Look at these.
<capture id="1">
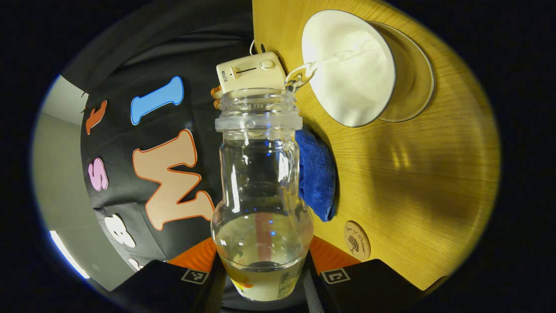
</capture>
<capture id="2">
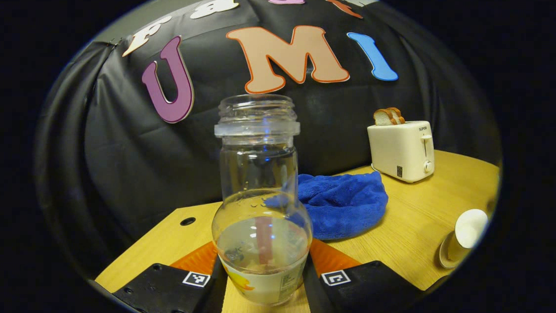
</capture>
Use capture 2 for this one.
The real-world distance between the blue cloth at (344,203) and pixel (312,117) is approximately 12.0 inches.
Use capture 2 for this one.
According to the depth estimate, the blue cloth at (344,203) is 9.6 inches from the camera.
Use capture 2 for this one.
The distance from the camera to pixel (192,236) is 11.4 inches.
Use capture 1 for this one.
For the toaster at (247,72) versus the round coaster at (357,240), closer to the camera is the round coaster.
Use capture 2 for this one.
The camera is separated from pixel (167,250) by 9.0 inches.
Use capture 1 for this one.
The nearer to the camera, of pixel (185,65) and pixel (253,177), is pixel (253,177).
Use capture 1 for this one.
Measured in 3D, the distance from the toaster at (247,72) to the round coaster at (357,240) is 17.5 inches.
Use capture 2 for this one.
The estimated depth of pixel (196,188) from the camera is 18.6 inches.
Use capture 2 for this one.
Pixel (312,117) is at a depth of 17.9 inches.
